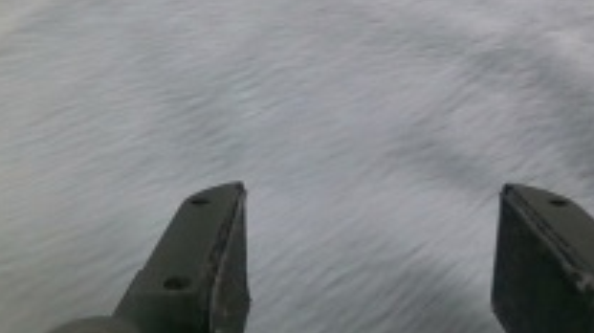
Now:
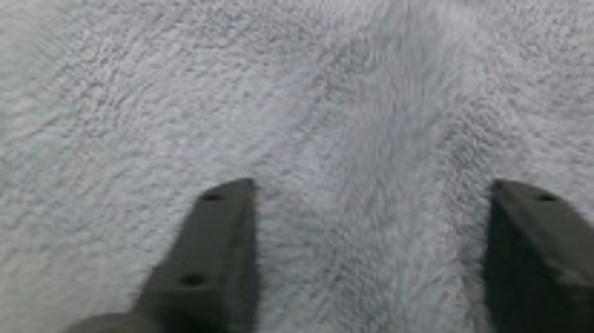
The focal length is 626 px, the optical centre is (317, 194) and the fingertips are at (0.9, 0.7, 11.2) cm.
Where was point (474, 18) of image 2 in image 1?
[584, 34]
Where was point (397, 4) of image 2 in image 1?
[520, 21]
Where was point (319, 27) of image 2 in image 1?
[462, 38]
